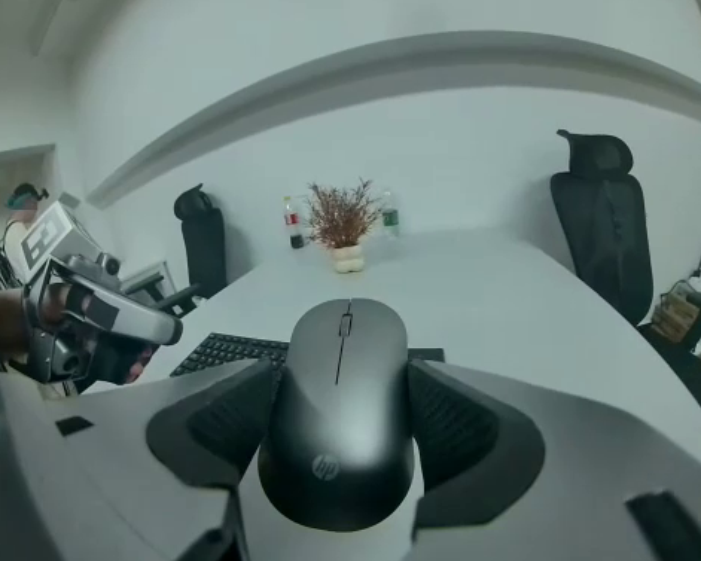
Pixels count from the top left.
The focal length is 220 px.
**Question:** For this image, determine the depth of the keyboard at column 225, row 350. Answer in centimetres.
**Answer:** 37.2 centimetres

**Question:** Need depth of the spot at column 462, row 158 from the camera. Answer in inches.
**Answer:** 29.6 inches

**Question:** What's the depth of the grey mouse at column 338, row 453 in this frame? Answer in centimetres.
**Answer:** 7.3 centimetres

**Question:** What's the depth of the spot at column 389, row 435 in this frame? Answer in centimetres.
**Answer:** 7.9 centimetres

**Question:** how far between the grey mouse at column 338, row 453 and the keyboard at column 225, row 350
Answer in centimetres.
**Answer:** 37.8 centimetres

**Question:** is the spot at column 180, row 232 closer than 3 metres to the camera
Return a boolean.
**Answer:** True

